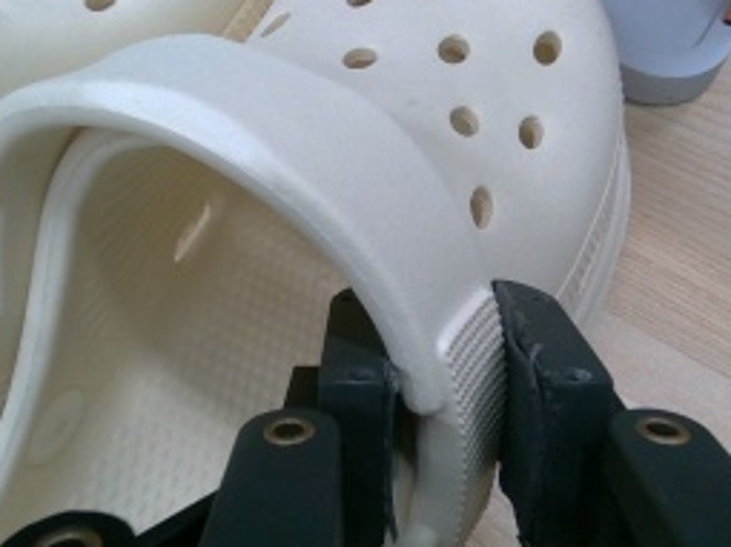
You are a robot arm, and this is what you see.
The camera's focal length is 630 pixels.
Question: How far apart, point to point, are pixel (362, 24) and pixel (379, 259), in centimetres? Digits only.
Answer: 7.7

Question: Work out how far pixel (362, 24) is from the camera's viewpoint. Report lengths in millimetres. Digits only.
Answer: 133

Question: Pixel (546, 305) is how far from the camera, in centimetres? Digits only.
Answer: 9.2

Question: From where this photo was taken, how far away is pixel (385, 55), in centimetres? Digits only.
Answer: 12.5

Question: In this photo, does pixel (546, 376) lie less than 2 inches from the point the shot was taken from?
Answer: no

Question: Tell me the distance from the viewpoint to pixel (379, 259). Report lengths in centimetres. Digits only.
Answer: 7.5

